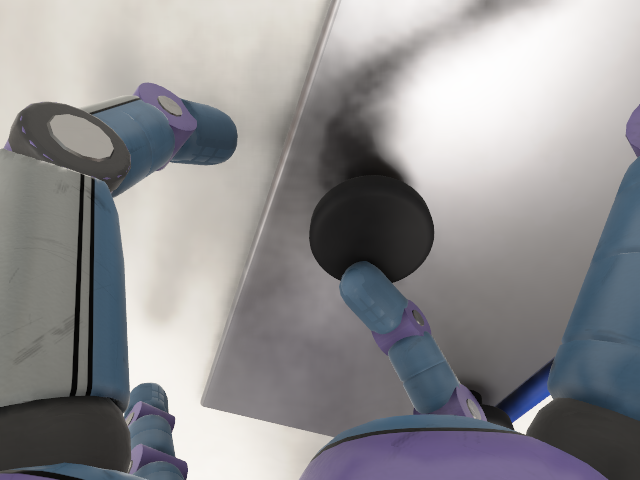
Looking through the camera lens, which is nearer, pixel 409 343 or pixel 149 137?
pixel 149 137

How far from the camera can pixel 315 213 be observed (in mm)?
162

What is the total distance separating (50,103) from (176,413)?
324mm

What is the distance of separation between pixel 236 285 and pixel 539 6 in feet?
0.670

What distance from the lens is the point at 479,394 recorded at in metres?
0.281

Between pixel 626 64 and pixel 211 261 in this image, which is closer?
pixel 626 64

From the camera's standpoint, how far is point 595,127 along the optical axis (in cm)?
16.2

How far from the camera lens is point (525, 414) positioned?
309 millimetres

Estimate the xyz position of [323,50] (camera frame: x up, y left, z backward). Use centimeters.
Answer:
(7.6, -0.1, -14.9)

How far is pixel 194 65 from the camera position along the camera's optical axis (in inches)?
6.39

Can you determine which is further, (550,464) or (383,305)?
(383,305)

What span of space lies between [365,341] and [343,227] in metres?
0.120

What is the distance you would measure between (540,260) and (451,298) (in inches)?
2.07

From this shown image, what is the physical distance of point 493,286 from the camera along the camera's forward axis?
218mm

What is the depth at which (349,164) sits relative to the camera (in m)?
0.178

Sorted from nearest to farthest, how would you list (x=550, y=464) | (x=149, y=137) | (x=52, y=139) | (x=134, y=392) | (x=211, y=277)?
(x=550, y=464) < (x=52, y=139) < (x=149, y=137) < (x=134, y=392) < (x=211, y=277)

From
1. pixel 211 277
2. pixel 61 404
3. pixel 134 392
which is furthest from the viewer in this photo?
pixel 211 277

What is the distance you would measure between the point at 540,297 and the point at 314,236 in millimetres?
150

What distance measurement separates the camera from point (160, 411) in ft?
0.629

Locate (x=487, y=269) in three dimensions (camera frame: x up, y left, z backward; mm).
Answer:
(-17, -95, -211)

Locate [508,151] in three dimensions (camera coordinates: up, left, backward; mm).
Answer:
(41, -86, -170)

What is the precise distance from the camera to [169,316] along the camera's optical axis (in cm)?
25.9

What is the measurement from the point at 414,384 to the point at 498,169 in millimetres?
106
